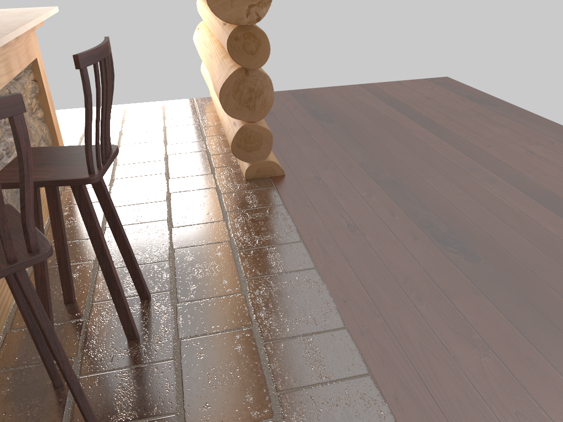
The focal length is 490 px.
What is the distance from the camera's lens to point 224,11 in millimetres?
3212

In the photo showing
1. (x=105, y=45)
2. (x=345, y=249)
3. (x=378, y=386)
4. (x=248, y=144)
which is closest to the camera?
(x=105, y=45)

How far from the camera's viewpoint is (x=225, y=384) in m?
2.07

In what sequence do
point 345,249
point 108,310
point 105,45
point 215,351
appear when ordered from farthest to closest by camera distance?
1. point 345,249
2. point 108,310
3. point 215,351
4. point 105,45

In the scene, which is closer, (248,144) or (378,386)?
(378,386)

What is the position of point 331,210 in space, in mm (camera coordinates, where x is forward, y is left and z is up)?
(3412, -348, 6)

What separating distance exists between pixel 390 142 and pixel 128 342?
3.12 metres

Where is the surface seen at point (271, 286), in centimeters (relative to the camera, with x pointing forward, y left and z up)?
(266, 6, -41)

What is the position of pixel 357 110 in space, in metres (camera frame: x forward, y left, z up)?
(5.47, -0.85, 1.12)

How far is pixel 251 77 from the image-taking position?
354 cm

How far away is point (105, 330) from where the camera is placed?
2383 millimetres

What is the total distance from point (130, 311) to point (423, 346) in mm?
1367

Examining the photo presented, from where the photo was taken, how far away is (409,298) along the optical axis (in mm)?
2534

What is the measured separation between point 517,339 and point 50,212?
2246 millimetres

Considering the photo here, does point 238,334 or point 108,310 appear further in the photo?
point 108,310

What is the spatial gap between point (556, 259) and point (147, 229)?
2519mm

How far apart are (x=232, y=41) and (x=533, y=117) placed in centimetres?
344

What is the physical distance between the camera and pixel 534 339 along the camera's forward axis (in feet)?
7.37

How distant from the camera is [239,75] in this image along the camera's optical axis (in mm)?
3507

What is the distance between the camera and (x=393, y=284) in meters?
2.64

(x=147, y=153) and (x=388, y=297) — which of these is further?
(x=147, y=153)

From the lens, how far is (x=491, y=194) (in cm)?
356

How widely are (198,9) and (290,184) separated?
299 centimetres
